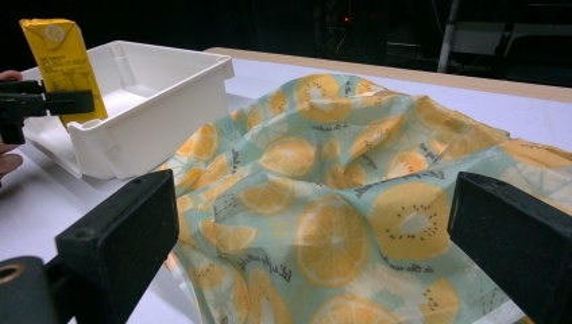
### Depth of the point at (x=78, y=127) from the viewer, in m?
0.268

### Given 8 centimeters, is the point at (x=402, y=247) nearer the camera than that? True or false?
false

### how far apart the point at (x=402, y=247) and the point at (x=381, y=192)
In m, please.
0.033

